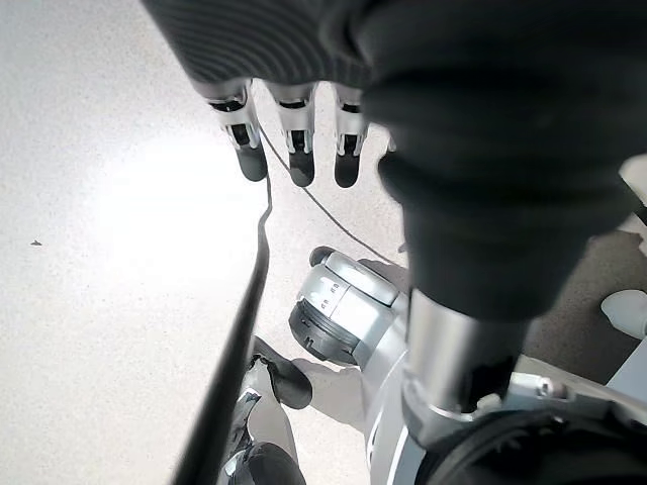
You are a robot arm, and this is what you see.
the spot at pixel (330, 160) camera range (inches): 26.7
the spot at pixel (134, 45) camera depth (inches): 25.8
the spot at pixel (276, 172) distance from viewpoint (inches): 26.1
the spot at pixel (359, 429) distance to camera (inches): 26.3
straight-line distance the spot at pixel (115, 308) to the spot at pixel (212, 307) (inches): 7.8
